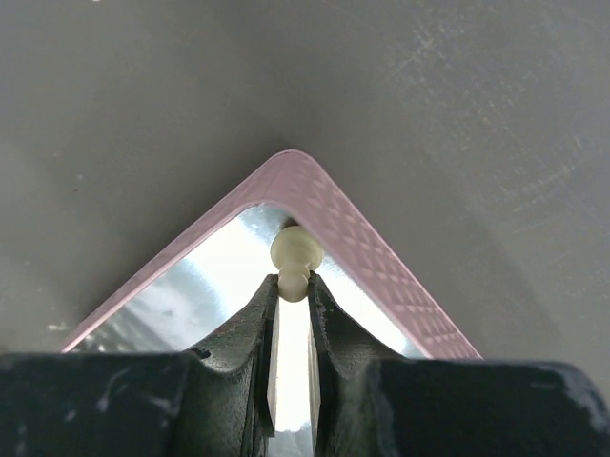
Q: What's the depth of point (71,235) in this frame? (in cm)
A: Roughly 18.0 cm
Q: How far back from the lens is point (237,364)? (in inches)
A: Roughly 2.6 in
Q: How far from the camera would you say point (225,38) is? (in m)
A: Roughly 0.134 m
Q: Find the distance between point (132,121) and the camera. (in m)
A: Roughly 0.151 m
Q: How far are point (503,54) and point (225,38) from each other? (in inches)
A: Roughly 3.8 in
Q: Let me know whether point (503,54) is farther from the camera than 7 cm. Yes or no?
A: Yes
